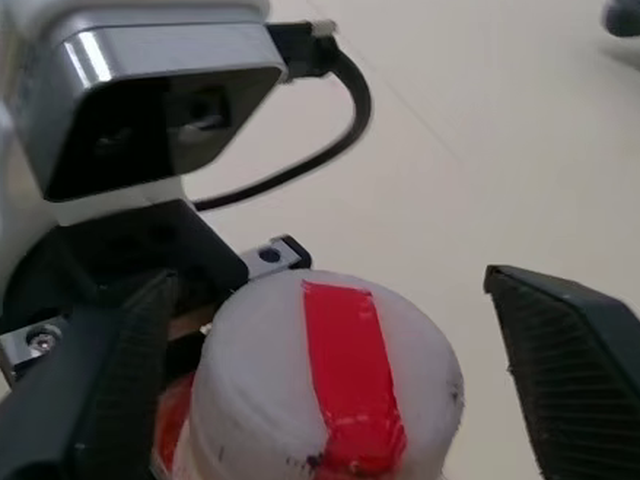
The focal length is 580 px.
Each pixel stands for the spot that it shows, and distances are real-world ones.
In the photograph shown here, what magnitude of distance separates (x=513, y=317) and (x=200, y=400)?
5.1cm

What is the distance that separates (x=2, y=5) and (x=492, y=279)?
93mm

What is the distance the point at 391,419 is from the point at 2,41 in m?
0.088

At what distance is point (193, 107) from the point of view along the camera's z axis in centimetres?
9.9

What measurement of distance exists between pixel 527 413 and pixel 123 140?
0.261 ft

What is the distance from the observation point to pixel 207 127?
10.9 centimetres

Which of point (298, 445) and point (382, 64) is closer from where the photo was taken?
point (298, 445)

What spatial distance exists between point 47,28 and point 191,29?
0.022 m

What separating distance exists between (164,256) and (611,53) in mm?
600

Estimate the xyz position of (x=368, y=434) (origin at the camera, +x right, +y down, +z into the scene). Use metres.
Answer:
(0.007, 0.027, 0.080)

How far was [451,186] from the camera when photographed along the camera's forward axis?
0.404 metres

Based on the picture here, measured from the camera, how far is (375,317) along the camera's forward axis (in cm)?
9.6

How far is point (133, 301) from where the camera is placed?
8.0 centimetres

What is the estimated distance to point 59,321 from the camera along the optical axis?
0.119 metres

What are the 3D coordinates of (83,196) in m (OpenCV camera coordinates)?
(-0.054, -0.010, 0.128)

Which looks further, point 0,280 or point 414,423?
point 0,280

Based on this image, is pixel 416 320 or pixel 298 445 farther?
pixel 416 320

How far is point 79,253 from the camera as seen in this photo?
4.81 inches

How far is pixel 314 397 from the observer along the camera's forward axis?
8.3 centimetres

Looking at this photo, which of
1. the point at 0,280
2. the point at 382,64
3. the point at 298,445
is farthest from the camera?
the point at 382,64

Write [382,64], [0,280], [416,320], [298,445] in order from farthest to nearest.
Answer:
[382,64], [0,280], [416,320], [298,445]

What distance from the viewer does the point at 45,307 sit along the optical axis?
119mm

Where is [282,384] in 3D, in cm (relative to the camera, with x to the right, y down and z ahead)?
(-0.6, 2.1, 8.4)
